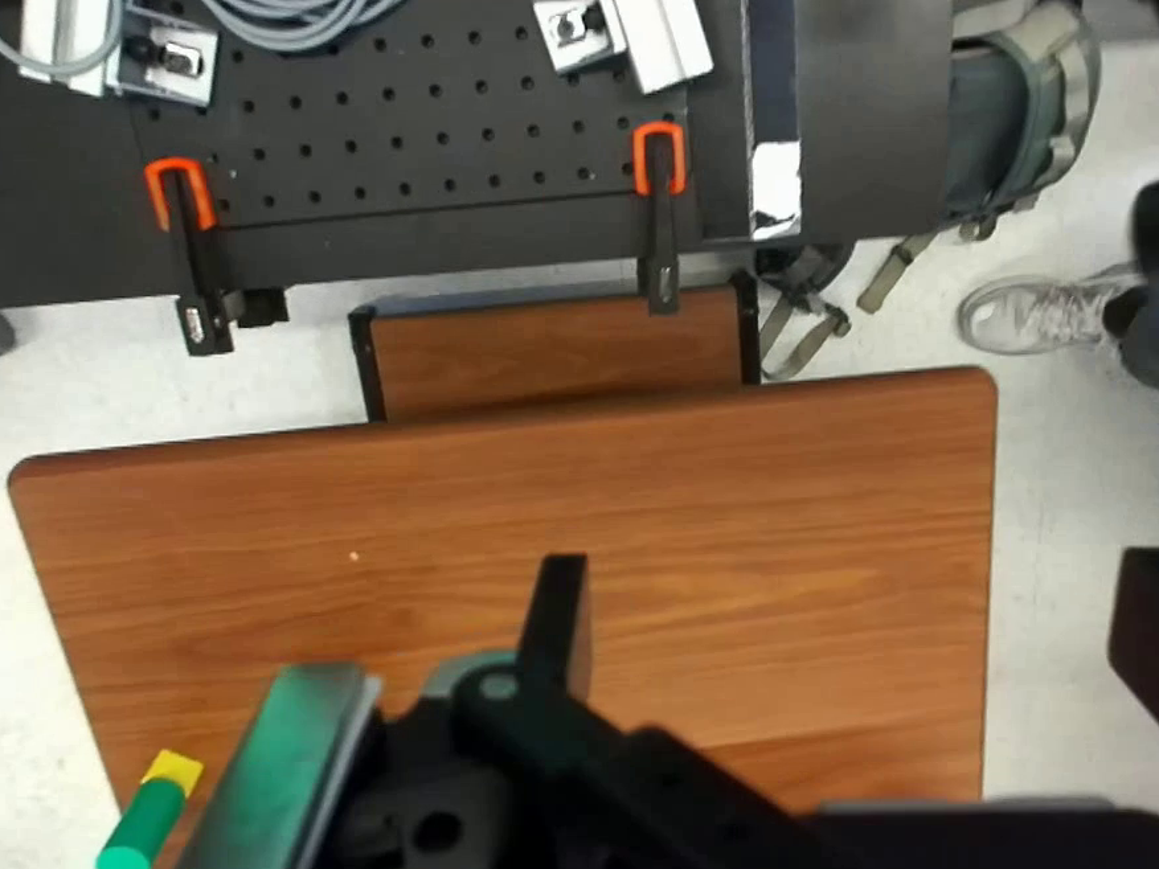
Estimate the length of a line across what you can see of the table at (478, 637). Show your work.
Physical span ≈ 58.3 cm
Edge pixels: (73, 678), (988, 587)
Apparent span = √((988 − 73)² + (678 − 587)²) = 920 px
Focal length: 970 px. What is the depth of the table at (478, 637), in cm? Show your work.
Distance from the camera = focal length × physical span ÷ apparent span = 970 × 58.3 ÷ 920 = 61.5 cm
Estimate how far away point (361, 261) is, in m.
0.565
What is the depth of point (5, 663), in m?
1.377
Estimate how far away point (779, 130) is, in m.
0.565
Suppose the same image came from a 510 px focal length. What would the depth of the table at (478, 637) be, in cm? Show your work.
Distance from the camera = focal length × physical span ÷ apparent span = 510 × 58.3 ÷ 920 = 32.3 cm
